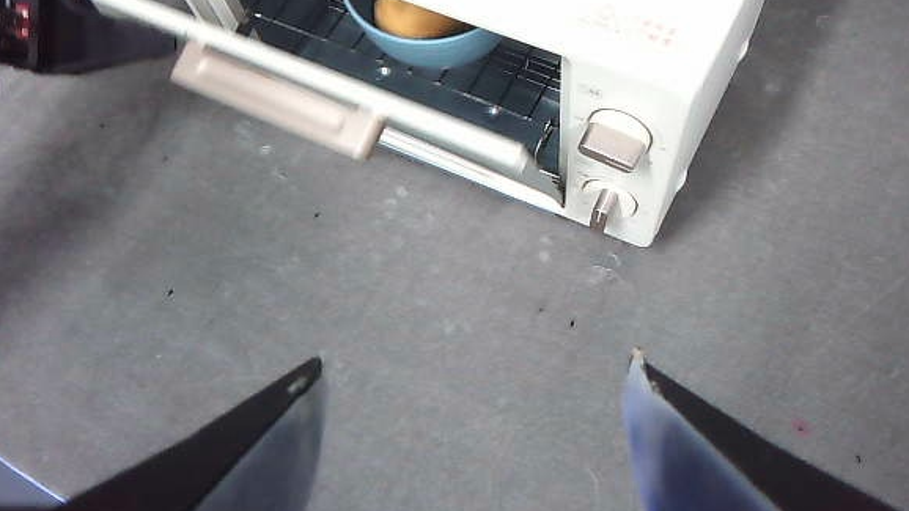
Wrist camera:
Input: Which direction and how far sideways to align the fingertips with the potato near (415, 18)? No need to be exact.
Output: Best guess: 3 cm to the left.
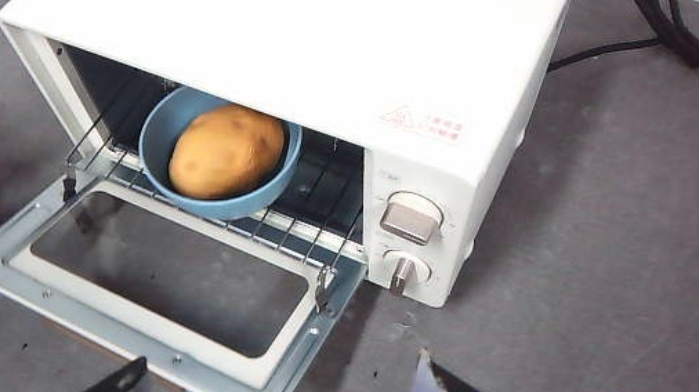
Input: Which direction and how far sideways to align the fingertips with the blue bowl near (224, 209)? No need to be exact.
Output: Best guess: 4 cm to the left.
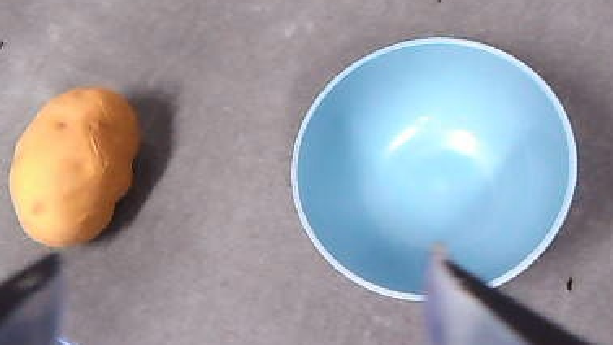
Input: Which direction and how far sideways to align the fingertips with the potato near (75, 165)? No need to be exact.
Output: Best guess: 9 cm to the left.
